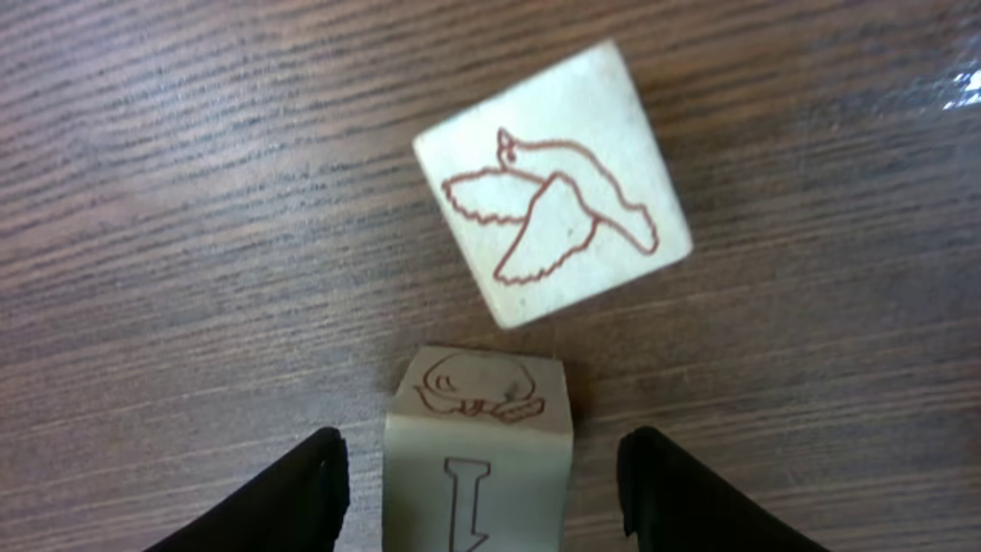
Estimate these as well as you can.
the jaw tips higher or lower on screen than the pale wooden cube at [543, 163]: lower
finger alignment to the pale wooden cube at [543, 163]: 1 cm right; 6 cm up
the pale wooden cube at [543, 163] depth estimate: 7 cm
